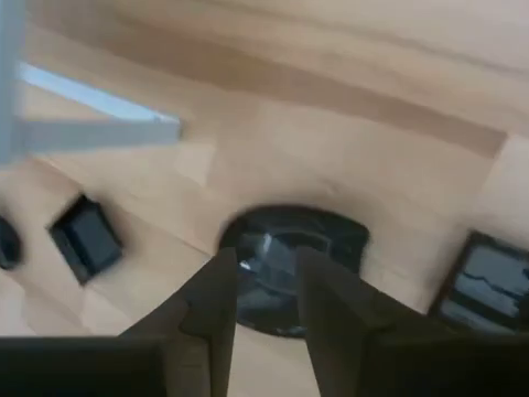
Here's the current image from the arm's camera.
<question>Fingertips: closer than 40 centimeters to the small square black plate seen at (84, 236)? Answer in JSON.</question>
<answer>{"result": true}</answer>
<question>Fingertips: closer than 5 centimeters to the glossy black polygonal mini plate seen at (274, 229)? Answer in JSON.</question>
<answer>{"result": false}</answer>
